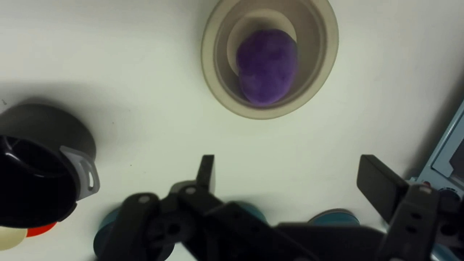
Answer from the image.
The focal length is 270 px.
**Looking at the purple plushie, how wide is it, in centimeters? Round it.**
About 6 centimeters.

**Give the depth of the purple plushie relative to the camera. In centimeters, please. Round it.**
About 27 centimeters.

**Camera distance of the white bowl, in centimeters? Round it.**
About 28 centimeters.

